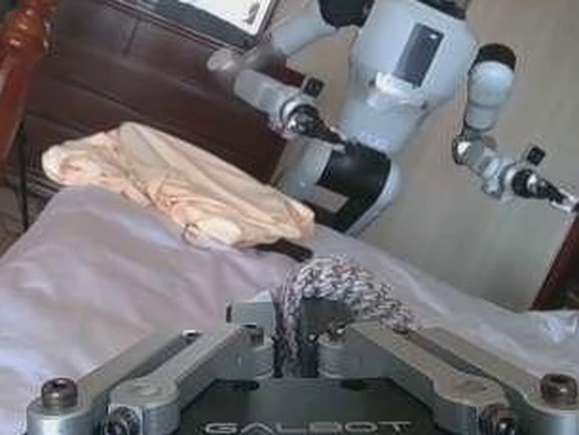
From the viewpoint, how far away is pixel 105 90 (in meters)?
3.025

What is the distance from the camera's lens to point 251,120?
3131 millimetres

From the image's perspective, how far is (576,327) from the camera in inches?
71.21

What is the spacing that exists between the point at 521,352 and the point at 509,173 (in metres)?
0.437

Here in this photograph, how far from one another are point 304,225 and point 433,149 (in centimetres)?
239.2

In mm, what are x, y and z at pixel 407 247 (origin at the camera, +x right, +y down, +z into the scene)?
(586, 145, 3828)

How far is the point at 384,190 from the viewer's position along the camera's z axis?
1967mm

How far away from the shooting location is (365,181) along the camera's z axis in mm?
1926

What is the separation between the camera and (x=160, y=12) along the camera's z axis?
10.258ft

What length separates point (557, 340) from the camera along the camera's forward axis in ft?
5.857

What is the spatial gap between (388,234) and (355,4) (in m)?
2.134

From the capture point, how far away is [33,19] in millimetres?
1134

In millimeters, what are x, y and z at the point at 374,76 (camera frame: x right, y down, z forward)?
(205, -340, 1797)

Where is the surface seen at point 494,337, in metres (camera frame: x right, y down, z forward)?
(0.406, 0.234, 1.545)

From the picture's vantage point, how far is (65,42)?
2963 millimetres

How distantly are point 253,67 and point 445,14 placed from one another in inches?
19.42
